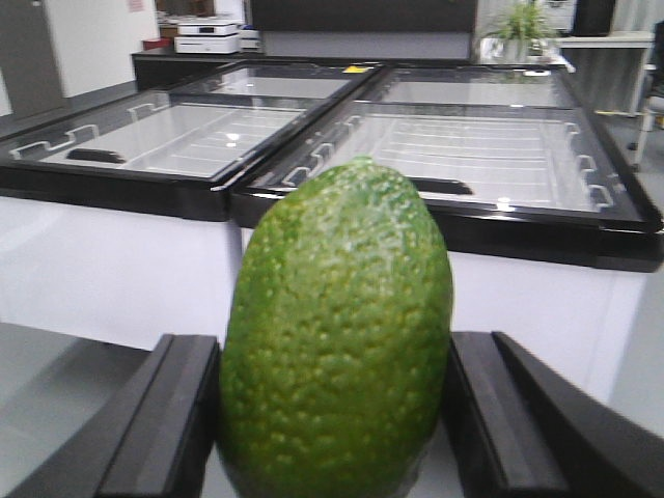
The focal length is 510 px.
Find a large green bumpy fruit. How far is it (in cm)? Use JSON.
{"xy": [335, 350], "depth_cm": 10.4}
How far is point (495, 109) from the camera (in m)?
1.69
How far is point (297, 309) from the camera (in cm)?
10.8
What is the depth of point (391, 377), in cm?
10.5
